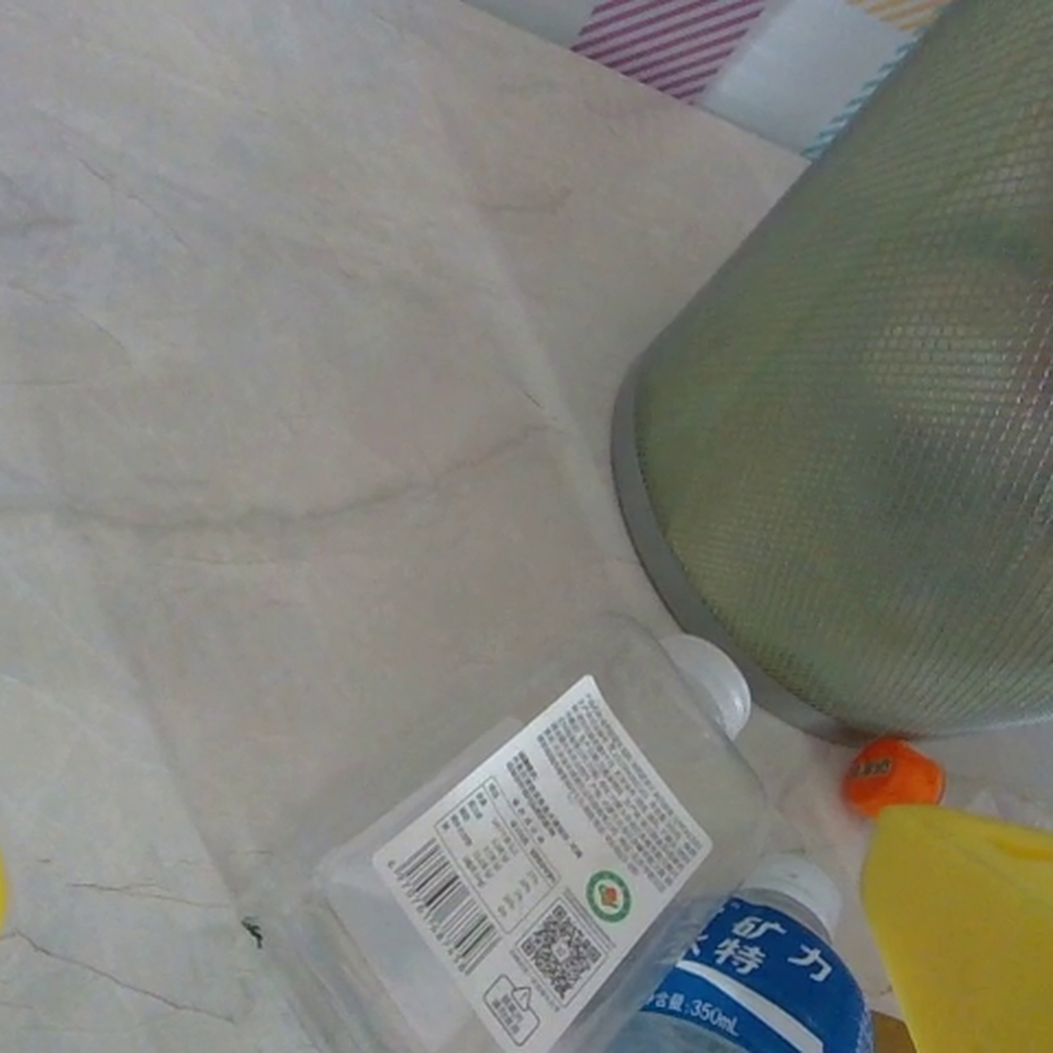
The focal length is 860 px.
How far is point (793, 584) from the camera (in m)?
0.293
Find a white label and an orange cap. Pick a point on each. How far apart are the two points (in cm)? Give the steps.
White label: pixel (540, 867), depth ≈ 21.9 cm
Orange cap: pixel (887, 773), depth ≈ 31.4 cm
Gap in the image plane ≈ 14.1 cm
Depth gap = 31.4 - 21.9 = 9.5 cm
Straight-line distance = √(gap in the image plane² + depth gap²) = √(14.1² + 9.5²) = 17.0 cm
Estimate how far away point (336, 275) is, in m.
0.345
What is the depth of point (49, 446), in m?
0.269
